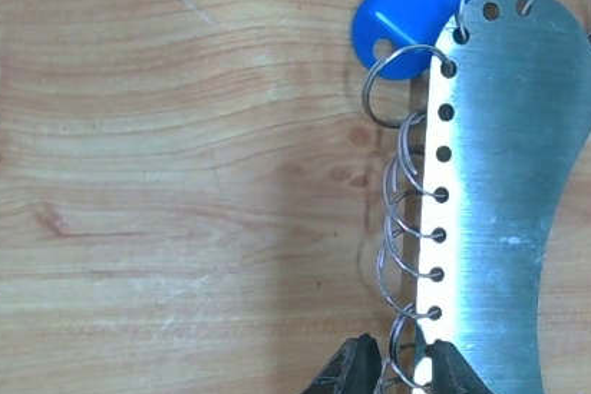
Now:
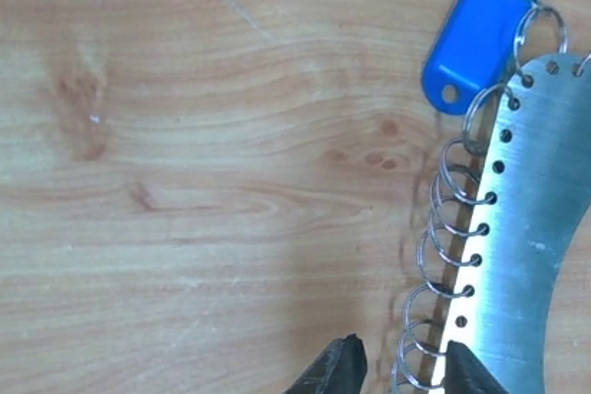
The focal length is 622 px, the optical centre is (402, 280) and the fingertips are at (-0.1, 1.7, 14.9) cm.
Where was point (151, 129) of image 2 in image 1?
[59, 136]
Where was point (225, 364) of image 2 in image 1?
out of view
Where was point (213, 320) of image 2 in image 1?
[141, 368]
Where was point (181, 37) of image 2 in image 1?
[94, 19]
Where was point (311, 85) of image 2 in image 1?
[262, 82]
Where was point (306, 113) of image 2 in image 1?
[255, 118]
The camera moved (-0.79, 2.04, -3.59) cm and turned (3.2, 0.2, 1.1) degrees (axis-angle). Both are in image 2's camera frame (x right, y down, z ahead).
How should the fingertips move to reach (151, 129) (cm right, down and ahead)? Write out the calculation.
In image 1: (59, 136)
Lens distortion: small
Corrected for the turn = (59, 136) rotated by (-3.2, -0.2, -1.1) degrees = (58, 178)
Parallax in x = 58 − 151 = -93 px
Pixels from centre = 58 − 402 = -344 px
Depth = (focal length × move right − pixels from centre × move ahead) / parallax = (622 × (-0.79) − (-344) × (-3.59)) / (-93) = (-491.38 − 1234.96) / (-93) = -1726.34 / (-93) = 18.6 cm
Right of the camera = (x − centre x) × depth / focal length = (151 − 402) × 18.6 / 622 = -7.5 cm
Down from the camera = (y − centre y) × depth / focal length = (129 − 280) × 18.6 / 622 = -4.5 cm
From the fingertips = (right, down, depth) − fingertips = (-7.5, -4.5, 18.6) − (-0.1, 1.7, 14.9) = (-7.4, -6.2, 3.7) cm
Between the fingers? no
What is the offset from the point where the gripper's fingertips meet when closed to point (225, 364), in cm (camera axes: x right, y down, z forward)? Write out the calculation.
In image 1: out of view, so can't triangulate
Estimated depth ≈ 19.3 cm
Right of the camera = (x − centre x) × depth / focal length = (225 − 402) × 19.3 / 622 = -5.5 cm
Down from the camera = (y − centre y) × depth / focal length = (364 − 280) × 19.3 / 622 = 2.6 cm
From the fingertips = (right, down, depth) − fingertips = (-5.5, 2.6, 19.3) − (-0.1, 1.7, 14.9) = (-5.4, 0.9, 4.4) cm
Between the fingers? no
